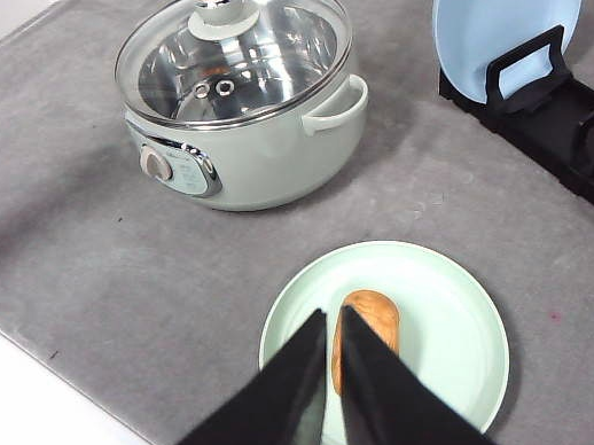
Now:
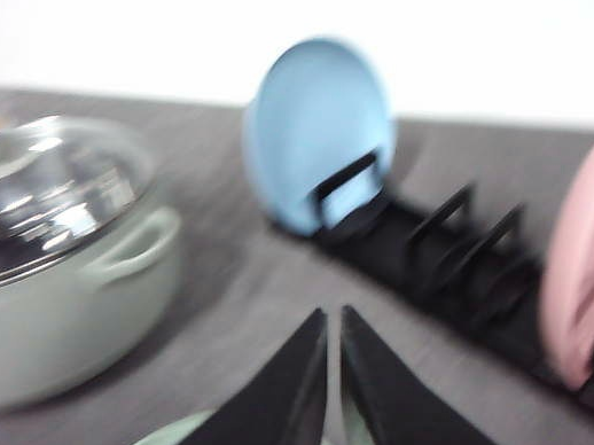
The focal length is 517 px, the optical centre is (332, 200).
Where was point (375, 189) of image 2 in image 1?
[551, 66]
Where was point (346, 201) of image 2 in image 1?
[521, 73]
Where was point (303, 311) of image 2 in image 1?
[465, 173]
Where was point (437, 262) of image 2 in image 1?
out of view
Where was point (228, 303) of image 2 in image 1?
[400, 157]
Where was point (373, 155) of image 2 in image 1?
[557, 30]
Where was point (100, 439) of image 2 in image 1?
[303, 245]
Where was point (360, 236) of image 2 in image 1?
[528, 111]
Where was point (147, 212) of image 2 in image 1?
[346, 75]
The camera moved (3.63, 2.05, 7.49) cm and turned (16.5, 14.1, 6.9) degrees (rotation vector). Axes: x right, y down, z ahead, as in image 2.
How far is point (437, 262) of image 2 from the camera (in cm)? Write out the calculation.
Same point in image 1: out of view, so can't triangulate
Depth ≈ 50.4 cm
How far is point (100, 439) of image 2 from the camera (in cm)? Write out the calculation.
Same point in image 1: (303, 245)
Lens distortion: small
Without the rotation = (303, 245) rotated by (-16.5, -14.1, -6.9) degrees = (179, 422)
Shift in x = 179 − 100 = 79 px
Pixels from centre = 179 − 332 = -153 px
Depth = (focal length × move right − pixels from centre × move ahead) ÷ shift = (517 × 3.63 − (-153) × 7.49) ÷ 79 = (1876.71 − (-1145.97)) ÷ 79 = 3022.68 ÷ 79 = 38.3 cm
